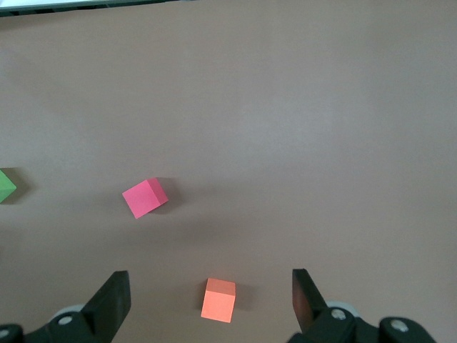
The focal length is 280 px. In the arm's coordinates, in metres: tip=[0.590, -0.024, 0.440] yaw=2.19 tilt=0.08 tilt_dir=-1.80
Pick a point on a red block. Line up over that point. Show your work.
Red block: at (145, 197)
Where the gripper would land: (234, 189)
Gap right in the image ≈ -0.174 m
Gap up in the image ≈ -0.008 m
Image right, in the arm's axes = (cos(yaw), sin(yaw)) = (cos(2.19), sin(2.19)) = (-0.580, 0.814)
Image up, in the arm's axes = (-sin(yaw), cos(yaw)) = (-0.814, -0.580)
Move = gap right · image right + gap up · image up = -0.174 · (-0.580, 0.814) + (-0.008) · (-0.814, -0.580) = (0.107, -0.137) m
Target = tip + move = (0.590, -0.024) + (0.107, -0.137) = (0.697, -0.161) m
Length of the move = √(0.107² + (-0.137)²) = 0.174 m
Lined up already (within 0.02 m)? 0.174 ≥ 0.02, so no
